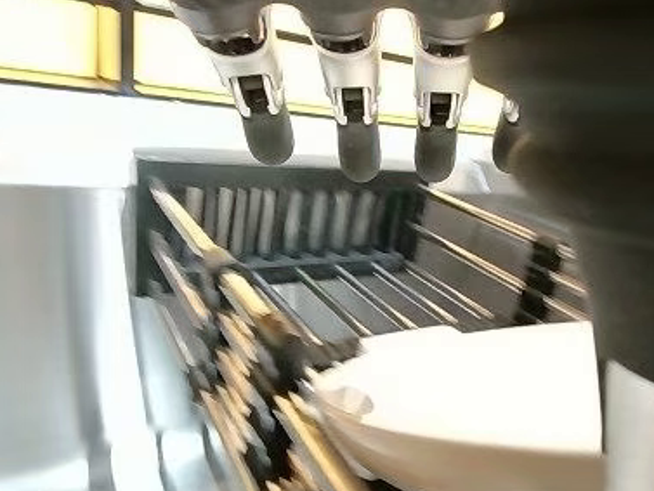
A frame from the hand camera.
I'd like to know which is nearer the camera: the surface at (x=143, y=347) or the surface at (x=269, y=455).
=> surface at (x=269, y=455)
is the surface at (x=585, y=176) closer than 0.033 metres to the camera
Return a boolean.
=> false
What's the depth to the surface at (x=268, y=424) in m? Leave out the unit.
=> 0.184
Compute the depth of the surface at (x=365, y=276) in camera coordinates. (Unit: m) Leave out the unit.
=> 0.476
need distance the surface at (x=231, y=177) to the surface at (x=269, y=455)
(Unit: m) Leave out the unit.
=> 0.257
